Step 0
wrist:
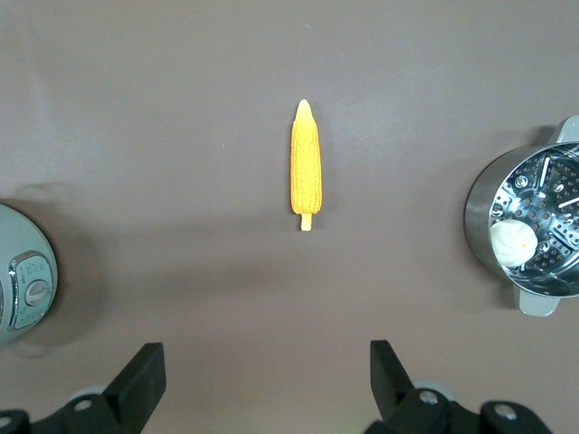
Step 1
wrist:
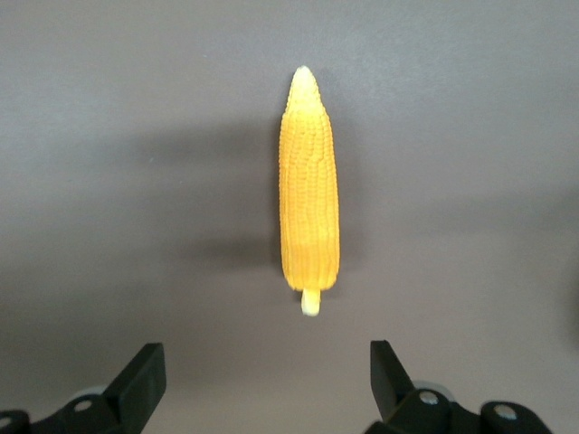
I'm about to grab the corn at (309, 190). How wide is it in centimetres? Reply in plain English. About 4.7 centimetres.
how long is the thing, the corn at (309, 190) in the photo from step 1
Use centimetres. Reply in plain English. I'd guess 20.8 centimetres.
